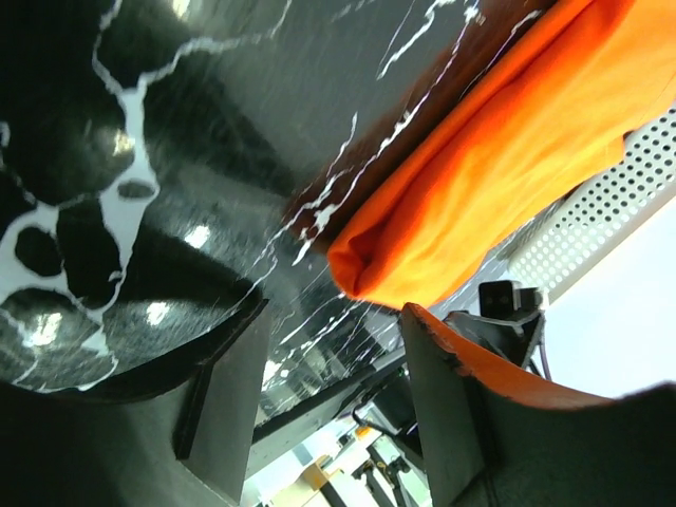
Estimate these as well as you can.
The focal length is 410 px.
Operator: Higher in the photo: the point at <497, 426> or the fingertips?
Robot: the fingertips
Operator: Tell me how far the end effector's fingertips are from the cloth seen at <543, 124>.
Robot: around 106 millimetres
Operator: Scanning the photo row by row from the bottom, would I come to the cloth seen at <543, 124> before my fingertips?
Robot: no
